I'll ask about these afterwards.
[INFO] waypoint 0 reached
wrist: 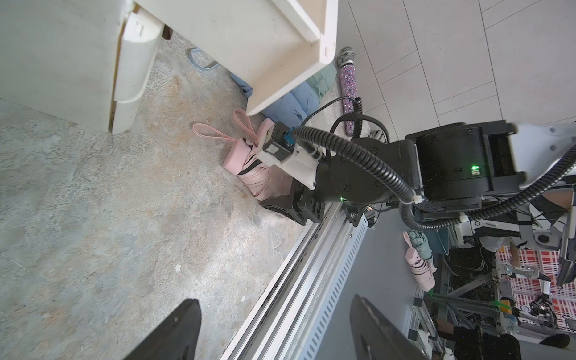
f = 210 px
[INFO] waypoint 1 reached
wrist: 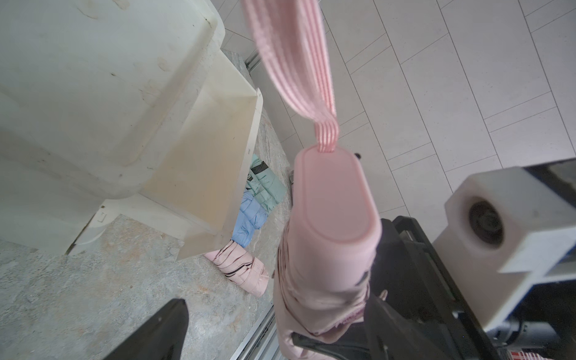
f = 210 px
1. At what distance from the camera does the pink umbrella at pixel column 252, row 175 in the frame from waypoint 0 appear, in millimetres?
About 330 mm.
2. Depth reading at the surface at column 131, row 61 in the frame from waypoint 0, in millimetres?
135 mm.
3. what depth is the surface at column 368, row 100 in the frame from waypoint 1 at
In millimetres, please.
Approximately 706 mm.
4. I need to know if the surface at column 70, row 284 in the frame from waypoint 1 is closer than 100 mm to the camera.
No.
